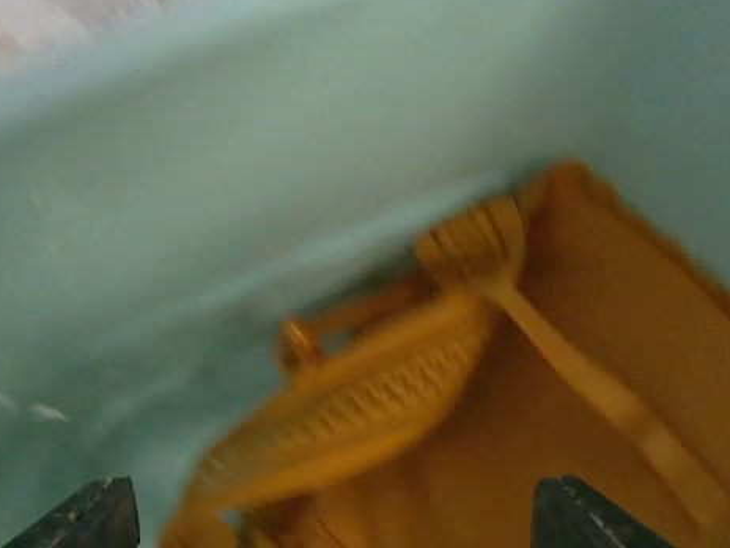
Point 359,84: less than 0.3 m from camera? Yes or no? yes
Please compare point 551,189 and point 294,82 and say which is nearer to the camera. point 294,82
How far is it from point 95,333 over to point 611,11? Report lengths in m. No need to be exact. 0.15
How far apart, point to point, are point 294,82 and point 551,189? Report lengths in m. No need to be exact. 0.09
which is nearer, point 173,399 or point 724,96 point 724,96
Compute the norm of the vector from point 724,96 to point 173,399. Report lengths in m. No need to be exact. 0.19
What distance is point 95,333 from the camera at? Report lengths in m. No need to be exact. 0.19
